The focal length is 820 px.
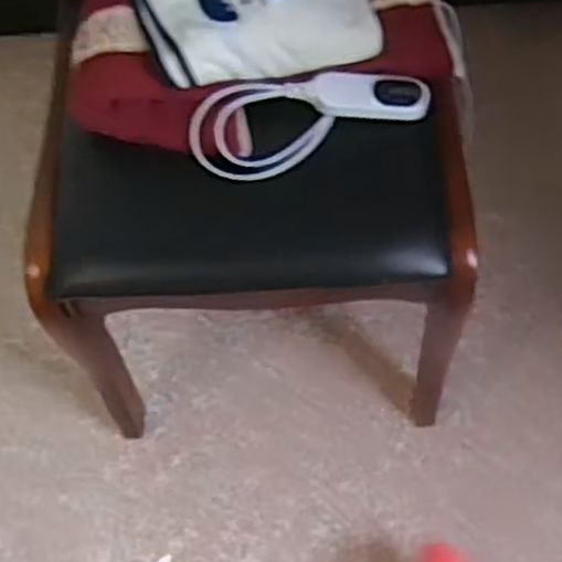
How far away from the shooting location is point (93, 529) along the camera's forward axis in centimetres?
109.1

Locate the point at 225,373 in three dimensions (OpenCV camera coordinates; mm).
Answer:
(-78, 134, 1178)

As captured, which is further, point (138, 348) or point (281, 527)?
point (138, 348)

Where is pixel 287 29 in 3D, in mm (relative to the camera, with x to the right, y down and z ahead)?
(7, -244, 810)

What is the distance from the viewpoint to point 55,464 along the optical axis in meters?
1.131

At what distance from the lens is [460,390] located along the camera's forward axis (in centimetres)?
115.5

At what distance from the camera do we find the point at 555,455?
1.097 metres

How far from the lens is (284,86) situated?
2.707 ft

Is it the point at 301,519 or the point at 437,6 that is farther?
the point at 301,519

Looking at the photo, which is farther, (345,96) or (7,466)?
(7,466)

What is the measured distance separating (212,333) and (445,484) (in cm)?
40.2

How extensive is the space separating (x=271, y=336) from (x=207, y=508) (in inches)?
10.43

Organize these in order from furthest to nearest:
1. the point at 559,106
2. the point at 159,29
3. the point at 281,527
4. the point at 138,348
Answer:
the point at 559,106, the point at 138,348, the point at 281,527, the point at 159,29

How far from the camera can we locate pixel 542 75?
4.680 feet

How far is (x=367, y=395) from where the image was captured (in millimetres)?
1146

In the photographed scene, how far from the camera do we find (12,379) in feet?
3.918

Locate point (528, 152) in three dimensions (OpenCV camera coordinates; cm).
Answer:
(43.7, -22.6, 143.3)

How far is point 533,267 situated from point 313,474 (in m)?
0.534

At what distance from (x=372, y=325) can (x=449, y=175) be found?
43.3cm

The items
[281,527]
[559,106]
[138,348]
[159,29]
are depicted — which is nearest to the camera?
[159,29]

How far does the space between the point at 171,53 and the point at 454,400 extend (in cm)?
62.4

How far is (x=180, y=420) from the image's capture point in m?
1.145

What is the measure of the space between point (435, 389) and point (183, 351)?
1.264ft
